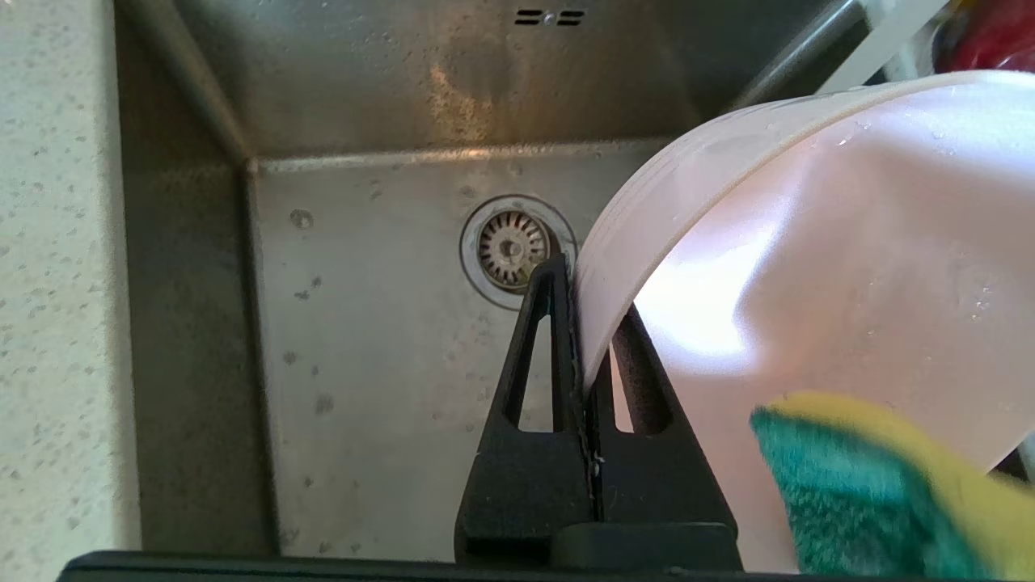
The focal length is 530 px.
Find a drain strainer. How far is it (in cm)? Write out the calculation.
Position in the image: (519, 233)
Opposite edges: (470, 279), (558, 213)
Span in the image = √((558 - 470)² + (279 - 213)²) = 110 px
True span ≈ 11.3 cm
Depth = focal length · true span / span in the image = 530 · 11.3 / 110 = 54.4 cm
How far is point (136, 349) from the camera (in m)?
0.236
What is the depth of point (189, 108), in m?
0.361
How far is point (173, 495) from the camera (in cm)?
24.9
